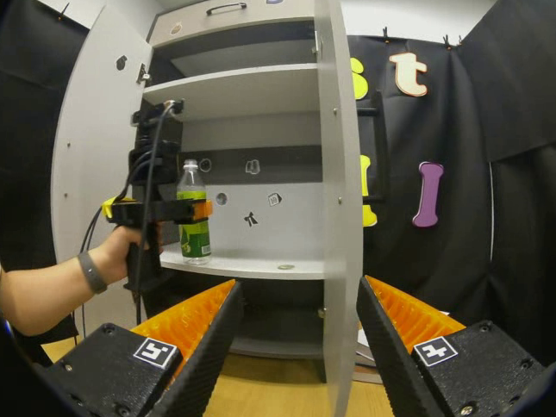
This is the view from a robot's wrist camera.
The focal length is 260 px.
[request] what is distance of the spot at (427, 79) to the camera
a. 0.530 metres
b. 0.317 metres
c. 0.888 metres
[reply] c
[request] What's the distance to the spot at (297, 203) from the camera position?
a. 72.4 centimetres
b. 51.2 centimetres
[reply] a
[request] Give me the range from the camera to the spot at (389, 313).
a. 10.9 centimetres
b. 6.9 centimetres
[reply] a
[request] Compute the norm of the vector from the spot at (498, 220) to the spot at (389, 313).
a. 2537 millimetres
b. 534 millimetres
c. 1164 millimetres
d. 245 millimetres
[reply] c
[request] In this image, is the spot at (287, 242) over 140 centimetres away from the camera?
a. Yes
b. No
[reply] b
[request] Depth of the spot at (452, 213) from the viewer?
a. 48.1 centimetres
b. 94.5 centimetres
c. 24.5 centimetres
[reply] b
